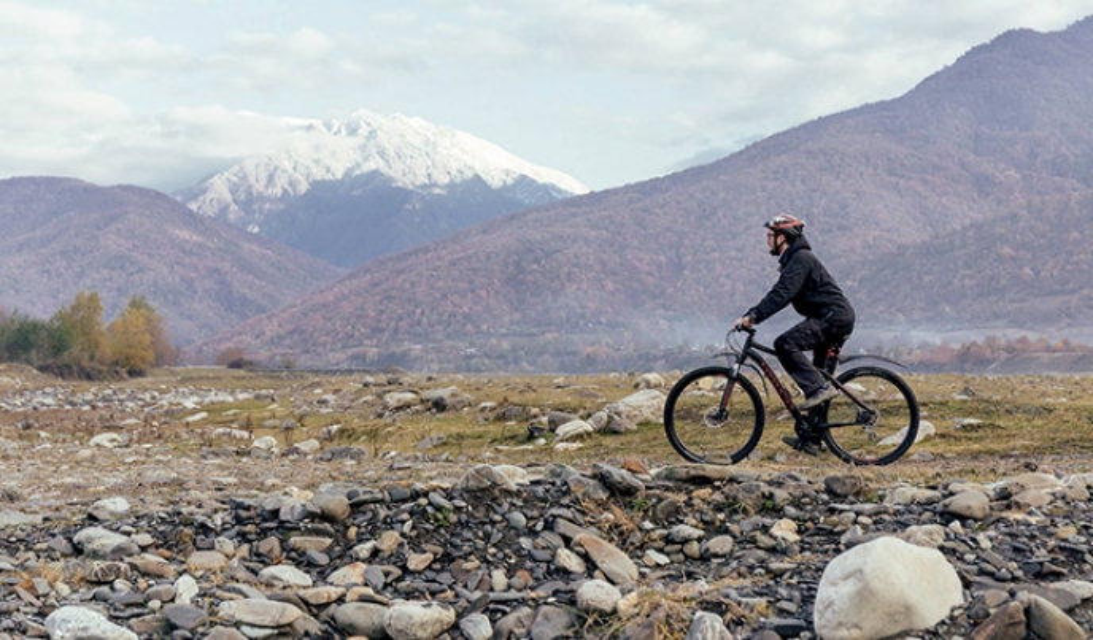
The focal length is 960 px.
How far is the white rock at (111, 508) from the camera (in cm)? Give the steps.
Opposite edges: (87, 512), (131, 505)
True size ~ 39.3 cm
Apparent size = sqrt((131 - 87)**2 + (512 - 505)**2) = 45 px
Depth = focal length * true size / apparent size = 960 * 39.3 / 45 = 838.4 cm
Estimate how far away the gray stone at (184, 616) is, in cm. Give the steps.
Opposite edges: (161, 613), (207, 616)
True size ~ 29.8 cm
Apparent size = sqrt((207 - 161)**2 + (616 - 613)**2) = 46 px
Depth = focal length * true size / apparent size = 960 * 29.8 / 46 = 621.9 cm
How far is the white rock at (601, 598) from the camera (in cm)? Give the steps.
Opposite edges: (575, 596), (622, 596)
True size ~ 32.5 cm
Apparent size = 622 - 575 = 47 px
Depth = focal length * true size / apparent size = 960 * 32.5 / 47 = 663.8 cm
